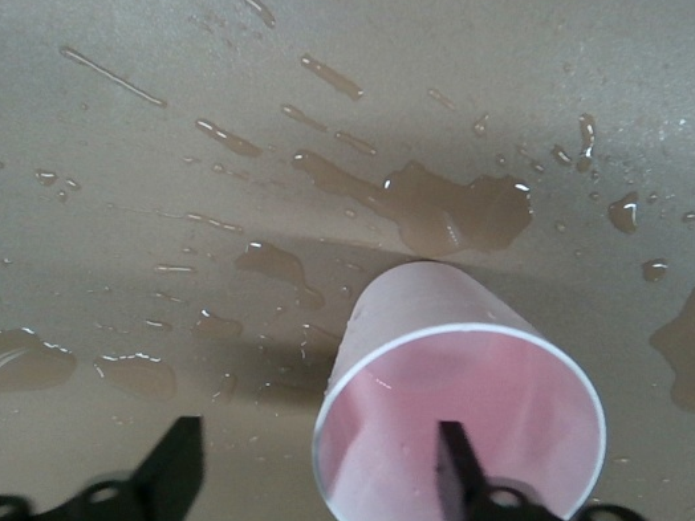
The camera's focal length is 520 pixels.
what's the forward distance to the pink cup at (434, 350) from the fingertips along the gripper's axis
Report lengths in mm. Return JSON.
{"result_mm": 55}

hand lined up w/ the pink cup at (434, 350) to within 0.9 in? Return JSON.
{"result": false}

